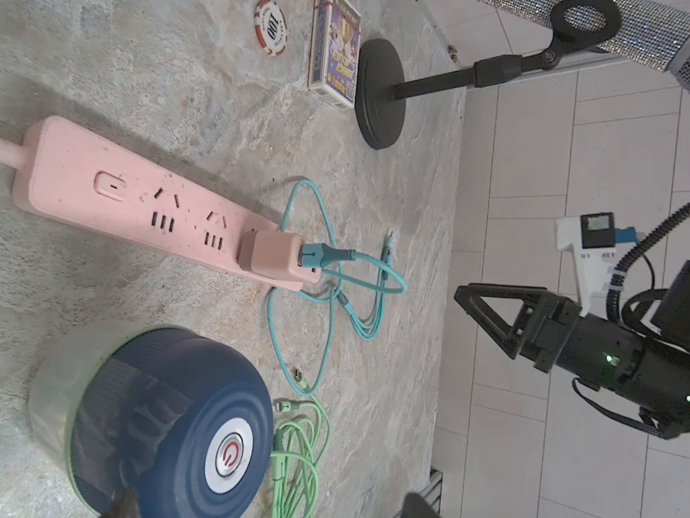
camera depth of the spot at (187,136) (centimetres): 27
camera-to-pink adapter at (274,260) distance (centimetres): 26
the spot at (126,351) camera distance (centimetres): 17
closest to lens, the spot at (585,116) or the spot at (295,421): spot at (295,421)
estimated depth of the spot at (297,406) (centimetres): 40
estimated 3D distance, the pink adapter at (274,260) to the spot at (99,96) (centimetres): 14
